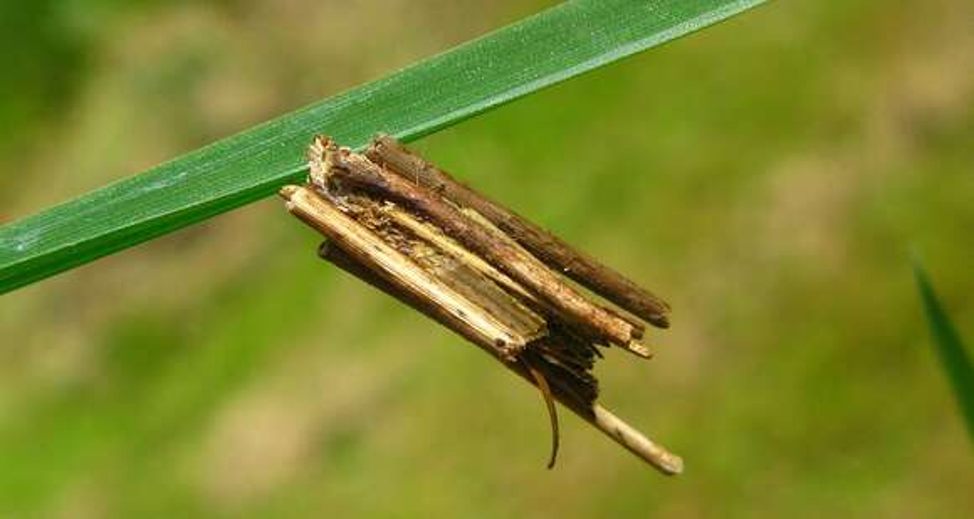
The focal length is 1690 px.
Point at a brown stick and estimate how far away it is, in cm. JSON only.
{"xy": [558, 393], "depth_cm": 4.3}
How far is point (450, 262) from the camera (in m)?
0.042
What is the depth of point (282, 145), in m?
0.041
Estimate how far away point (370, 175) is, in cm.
4.2
